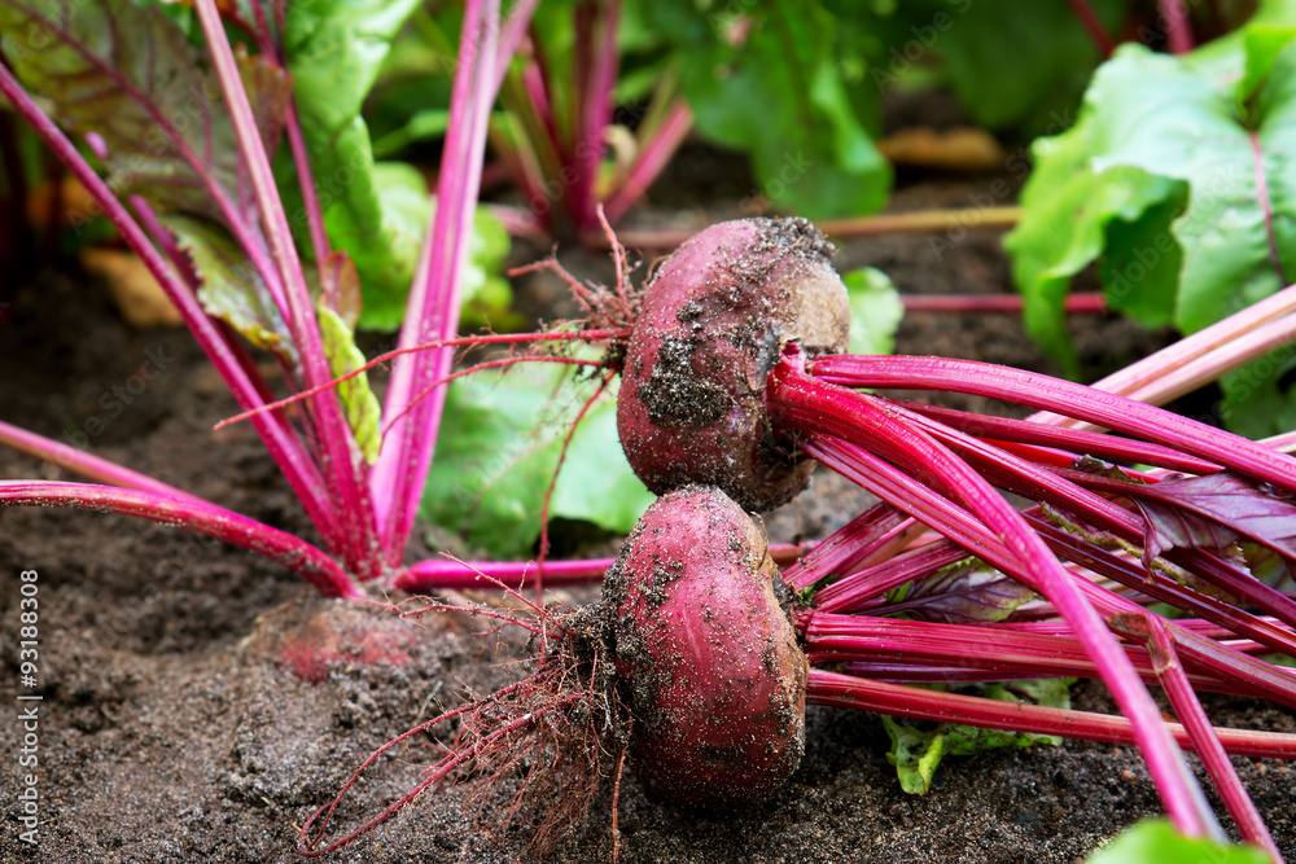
[request] I need to know which is nearer the camera, the magenta stalk at (1027, 561) or the spot at pixel (666, 324).
[reply] The magenta stalk at (1027, 561)
[request] I need to know which is nearer the camera, the spot at pixel (405, 578) or the wilted leaf at (966, 738).
[reply] The wilted leaf at (966, 738)
[request] I need to know which is nearer the camera, the spot at pixel (386, 555) or the red beetroot root at (636, 684).
[reply] The red beetroot root at (636, 684)
